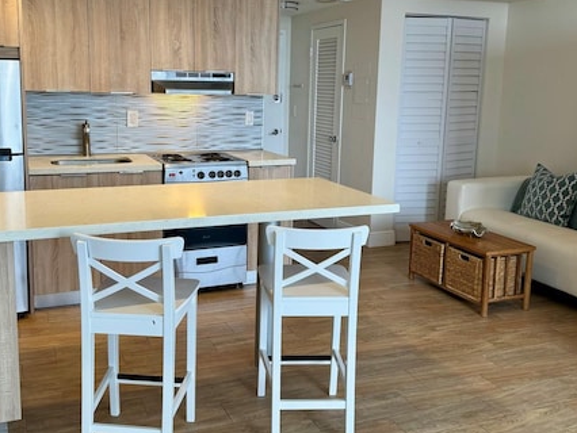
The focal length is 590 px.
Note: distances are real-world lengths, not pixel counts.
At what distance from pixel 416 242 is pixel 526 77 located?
2070mm

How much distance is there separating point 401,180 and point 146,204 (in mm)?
3513

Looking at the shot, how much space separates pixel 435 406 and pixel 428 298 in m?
1.52

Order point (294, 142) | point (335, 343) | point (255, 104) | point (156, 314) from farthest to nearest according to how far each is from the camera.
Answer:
point (294, 142) → point (255, 104) → point (335, 343) → point (156, 314)

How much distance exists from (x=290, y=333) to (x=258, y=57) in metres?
2.12

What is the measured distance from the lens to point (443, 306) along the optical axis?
165 inches

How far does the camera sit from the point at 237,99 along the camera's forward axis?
4857mm

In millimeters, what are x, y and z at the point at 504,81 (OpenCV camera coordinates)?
(2070, -1303, 5760)

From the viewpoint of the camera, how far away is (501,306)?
4.26 m

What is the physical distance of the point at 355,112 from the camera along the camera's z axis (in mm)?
5652

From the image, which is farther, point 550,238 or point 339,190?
point 550,238

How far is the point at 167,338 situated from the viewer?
218cm

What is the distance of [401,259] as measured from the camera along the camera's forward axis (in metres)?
5.26

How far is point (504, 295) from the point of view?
13.5 feet

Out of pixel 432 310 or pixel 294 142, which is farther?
pixel 294 142

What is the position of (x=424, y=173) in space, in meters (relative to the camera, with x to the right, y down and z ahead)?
(1.28, -0.41, 5.68)

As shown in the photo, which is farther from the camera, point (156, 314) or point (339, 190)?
point (339, 190)

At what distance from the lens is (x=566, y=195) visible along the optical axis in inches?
182

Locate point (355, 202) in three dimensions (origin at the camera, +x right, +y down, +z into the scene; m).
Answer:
(0.30, -0.07, 2.69)

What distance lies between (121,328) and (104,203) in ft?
2.03

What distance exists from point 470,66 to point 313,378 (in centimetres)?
375

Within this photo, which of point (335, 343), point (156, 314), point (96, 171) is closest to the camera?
point (156, 314)

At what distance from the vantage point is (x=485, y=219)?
15.7 ft
